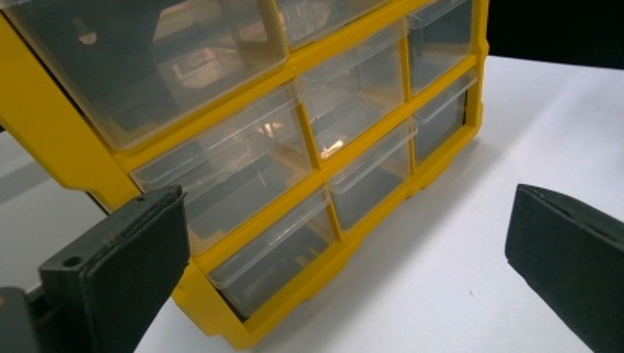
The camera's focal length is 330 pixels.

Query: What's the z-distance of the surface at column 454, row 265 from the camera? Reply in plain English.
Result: Its depth is about 309 millimeters.
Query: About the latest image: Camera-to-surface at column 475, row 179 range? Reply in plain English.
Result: Maybe 387 millimeters.
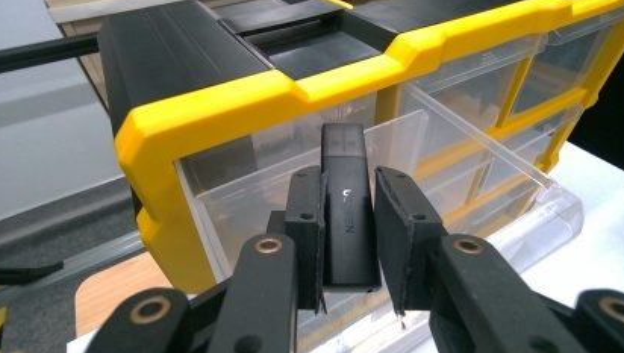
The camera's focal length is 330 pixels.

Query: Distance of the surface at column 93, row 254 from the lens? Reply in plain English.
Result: Close to 1215 millimeters.
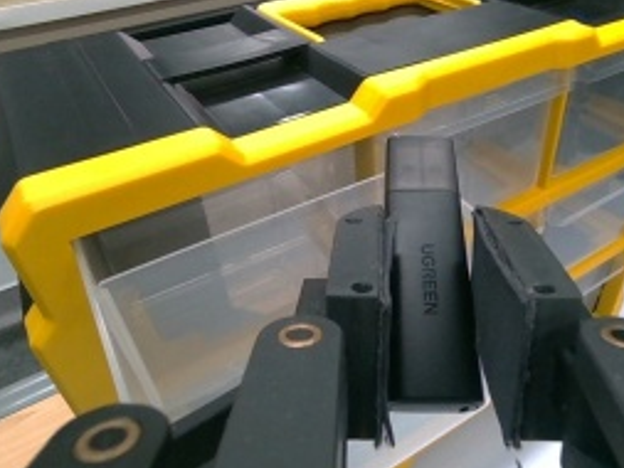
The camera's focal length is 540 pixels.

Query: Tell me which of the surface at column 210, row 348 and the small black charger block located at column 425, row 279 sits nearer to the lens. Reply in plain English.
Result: The small black charger block located at column 425, row 279 is closer.
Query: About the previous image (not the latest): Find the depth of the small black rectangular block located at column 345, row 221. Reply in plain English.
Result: That's 97 millimeters.
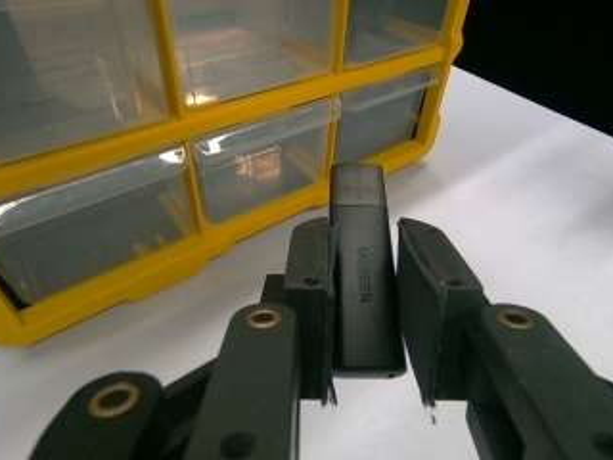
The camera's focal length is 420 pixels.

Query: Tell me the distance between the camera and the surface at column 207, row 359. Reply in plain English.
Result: Looks like 264 millimeters.
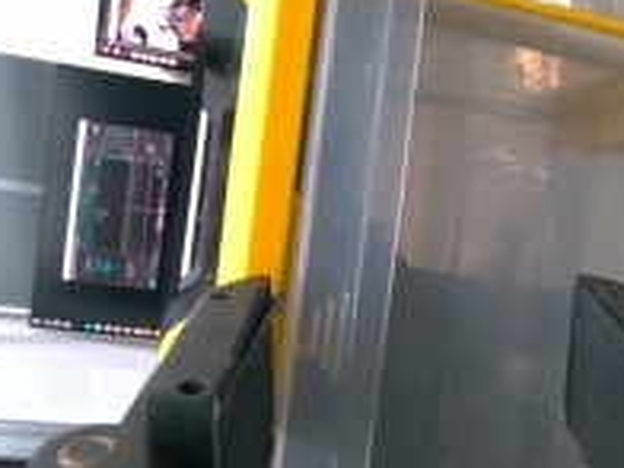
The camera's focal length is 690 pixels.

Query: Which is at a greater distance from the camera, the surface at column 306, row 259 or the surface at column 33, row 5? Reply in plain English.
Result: I'd go with the surface at column 33, row 5.
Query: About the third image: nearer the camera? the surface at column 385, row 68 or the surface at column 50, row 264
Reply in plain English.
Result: The surface at column 50, row 264 is in front.
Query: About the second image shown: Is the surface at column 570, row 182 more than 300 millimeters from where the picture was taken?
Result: Yes
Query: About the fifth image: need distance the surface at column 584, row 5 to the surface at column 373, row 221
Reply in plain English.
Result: Roughly 64 millimeters in a straight line.
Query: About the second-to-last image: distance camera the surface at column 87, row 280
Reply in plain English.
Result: It's roughly 271 millimeters from the lens.
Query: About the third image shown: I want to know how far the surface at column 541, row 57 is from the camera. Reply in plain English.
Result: 239 millimeters from the camera.
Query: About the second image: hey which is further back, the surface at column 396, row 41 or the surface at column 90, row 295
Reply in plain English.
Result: The surface at column 90, row 295 is more distant.
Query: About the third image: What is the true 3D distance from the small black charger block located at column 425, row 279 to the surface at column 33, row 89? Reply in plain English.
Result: Somewhere around 196 millimeters.
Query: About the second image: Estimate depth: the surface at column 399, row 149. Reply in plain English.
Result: It's roughly 166 millimeters from the lens.
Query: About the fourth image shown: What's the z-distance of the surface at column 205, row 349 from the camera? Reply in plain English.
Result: About 269 millimeters.
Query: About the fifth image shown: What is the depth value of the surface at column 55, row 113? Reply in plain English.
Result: 1580 millimeters from the camera.
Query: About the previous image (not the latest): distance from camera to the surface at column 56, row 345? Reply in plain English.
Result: It's 266 millimeters away.
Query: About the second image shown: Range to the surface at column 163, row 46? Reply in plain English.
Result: The surface at column 163, row 46 sits about 164 millimeters away.
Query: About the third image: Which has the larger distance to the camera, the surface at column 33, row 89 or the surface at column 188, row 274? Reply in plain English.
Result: That would be the surface at column 33, row 89.
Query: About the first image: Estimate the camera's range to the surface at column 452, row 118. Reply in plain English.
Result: About 404 millimeters from the camera.
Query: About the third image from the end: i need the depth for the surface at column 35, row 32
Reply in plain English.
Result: Depth: 1182 millimeters.
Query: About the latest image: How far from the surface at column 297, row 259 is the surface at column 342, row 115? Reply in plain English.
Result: Roughly 23 millimeters in a straight line.
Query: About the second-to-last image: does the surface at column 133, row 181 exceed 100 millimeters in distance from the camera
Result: Yes
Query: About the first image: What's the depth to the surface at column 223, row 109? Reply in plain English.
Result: I'd estimate 195 millimeters.
